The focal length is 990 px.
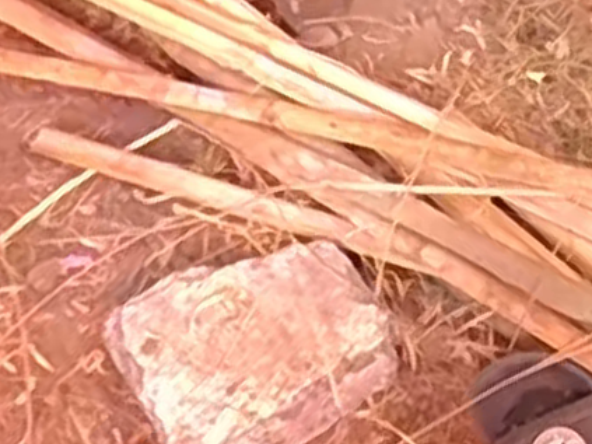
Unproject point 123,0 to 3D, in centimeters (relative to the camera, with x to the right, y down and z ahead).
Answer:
(-16.3, -21.8, 102.0)

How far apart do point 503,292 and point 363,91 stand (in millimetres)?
247

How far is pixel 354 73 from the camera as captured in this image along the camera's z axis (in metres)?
0.965

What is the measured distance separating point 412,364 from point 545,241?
160 millimetres

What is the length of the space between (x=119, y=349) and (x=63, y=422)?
0.101 meters

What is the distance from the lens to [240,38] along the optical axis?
3.262ft

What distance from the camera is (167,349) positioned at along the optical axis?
81.8 cm

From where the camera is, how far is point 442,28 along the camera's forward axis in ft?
3.420

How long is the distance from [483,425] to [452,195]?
0.692 ft

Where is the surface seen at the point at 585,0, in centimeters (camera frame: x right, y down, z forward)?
(31.1, -23.9, 102.8)

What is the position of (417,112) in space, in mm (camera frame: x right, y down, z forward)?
(115, -103, 928)

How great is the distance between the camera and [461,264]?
82.6 centimetres

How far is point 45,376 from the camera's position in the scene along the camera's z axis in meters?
0.914

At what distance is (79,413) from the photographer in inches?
34.93

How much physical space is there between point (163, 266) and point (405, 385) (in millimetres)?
250

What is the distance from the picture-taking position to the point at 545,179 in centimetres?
84.0

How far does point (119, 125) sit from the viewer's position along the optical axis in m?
1.026

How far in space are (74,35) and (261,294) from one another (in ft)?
1.216
